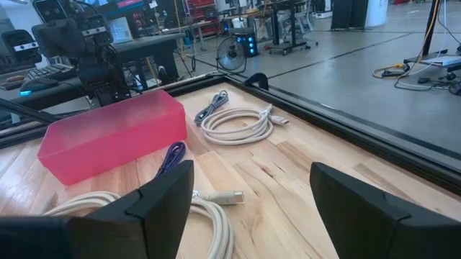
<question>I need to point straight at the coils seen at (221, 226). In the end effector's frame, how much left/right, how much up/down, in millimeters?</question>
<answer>Left by 21 millimetres and down by 137 millimetres.</answer>
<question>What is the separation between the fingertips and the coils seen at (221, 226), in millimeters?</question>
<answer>Approx. 178 millimetres.</answer>
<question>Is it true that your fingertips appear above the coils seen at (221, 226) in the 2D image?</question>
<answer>Yes.</answer>
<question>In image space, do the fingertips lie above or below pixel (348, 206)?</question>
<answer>Above.</answer>
